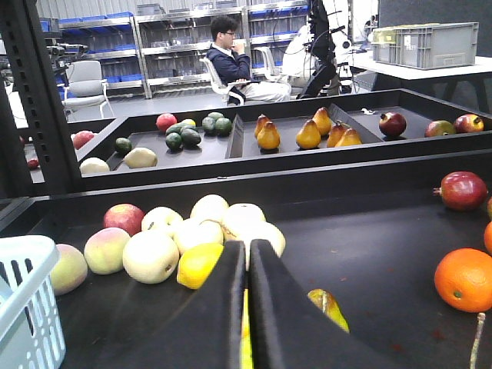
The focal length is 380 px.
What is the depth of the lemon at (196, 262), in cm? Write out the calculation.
Physical size ~ 7.1 cm
Edge pixels: (184, 285), (208, 242)
Size in pixels = sqrt((208 - 184)**2 + (285 - 242)**2) = 49 px
Depth = focal length * physical size / size in pixels = 380 * 7.1 / 49 = 55.1 cm
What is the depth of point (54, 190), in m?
0.844
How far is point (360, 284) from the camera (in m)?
0.560
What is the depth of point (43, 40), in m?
0.797
